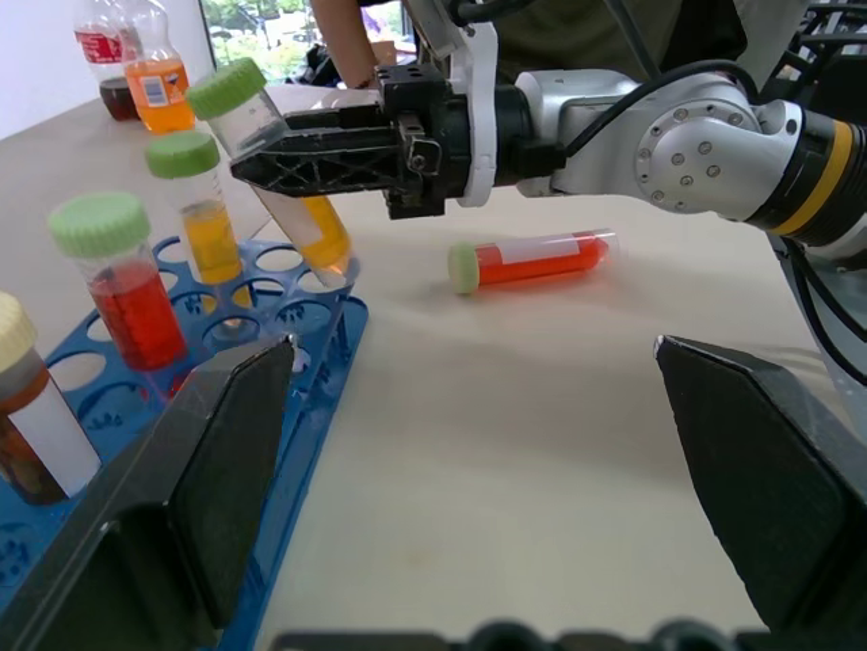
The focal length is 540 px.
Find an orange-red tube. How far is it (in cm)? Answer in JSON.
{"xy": [535, 258], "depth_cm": 36.0}
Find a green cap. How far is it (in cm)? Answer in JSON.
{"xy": [183, 155], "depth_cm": 25.0}
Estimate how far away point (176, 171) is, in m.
0.25
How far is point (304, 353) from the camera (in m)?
0.26
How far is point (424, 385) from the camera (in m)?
0.31
